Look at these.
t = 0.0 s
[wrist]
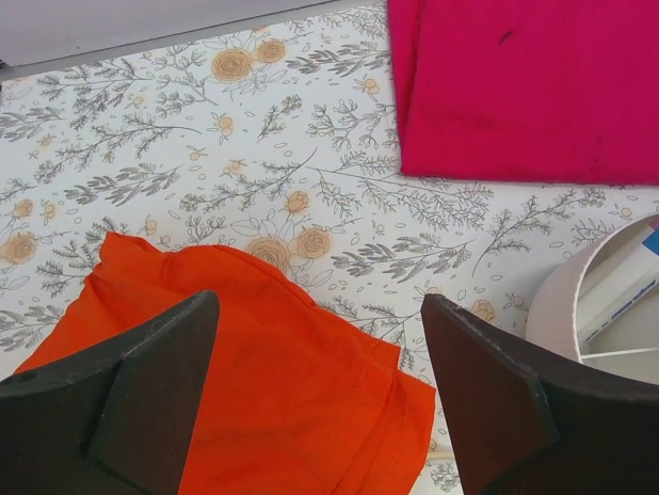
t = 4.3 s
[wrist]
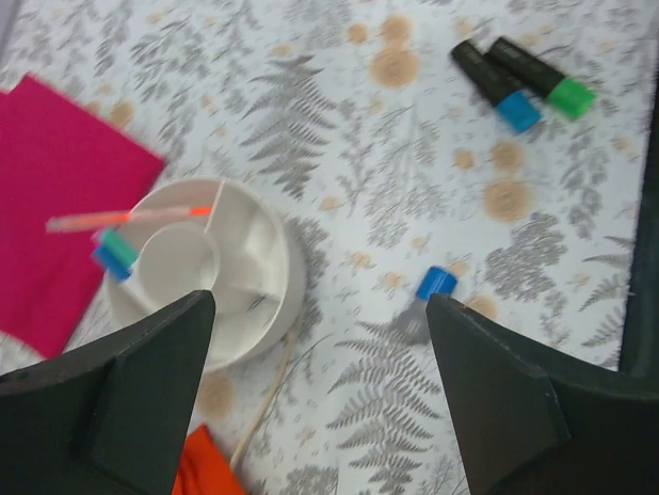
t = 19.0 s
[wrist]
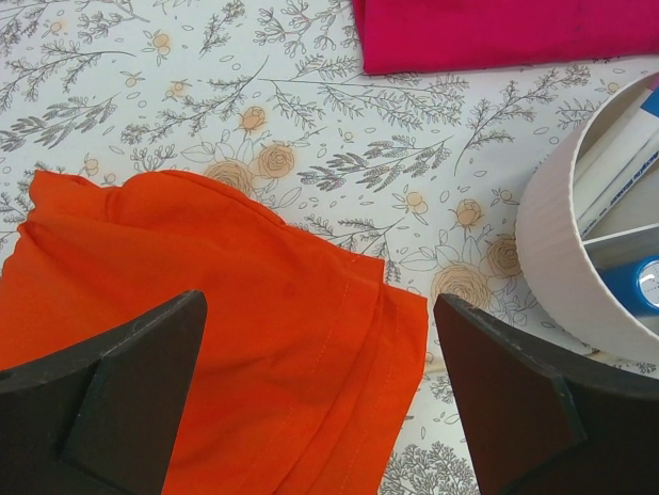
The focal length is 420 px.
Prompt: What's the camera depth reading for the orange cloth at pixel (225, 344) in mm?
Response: Roughly 234 mm

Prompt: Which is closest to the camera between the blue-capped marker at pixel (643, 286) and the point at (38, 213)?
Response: The blue-capped marker at pixel (643, 286)

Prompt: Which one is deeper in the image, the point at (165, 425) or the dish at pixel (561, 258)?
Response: The dish at pixel (561, 258)

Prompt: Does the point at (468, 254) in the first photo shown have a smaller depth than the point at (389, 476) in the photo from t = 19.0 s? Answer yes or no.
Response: No

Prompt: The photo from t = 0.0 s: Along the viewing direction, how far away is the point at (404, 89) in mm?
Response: Roughly 370 mm

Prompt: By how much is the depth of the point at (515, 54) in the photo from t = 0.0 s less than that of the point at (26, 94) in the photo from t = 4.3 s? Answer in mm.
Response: 104 mm

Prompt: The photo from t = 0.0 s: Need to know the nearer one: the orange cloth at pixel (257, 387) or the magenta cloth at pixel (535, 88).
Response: The orange cloth

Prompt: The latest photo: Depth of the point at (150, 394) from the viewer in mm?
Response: Roughly 104 mm

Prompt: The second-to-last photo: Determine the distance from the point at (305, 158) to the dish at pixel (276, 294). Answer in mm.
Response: Roughly 161 mm

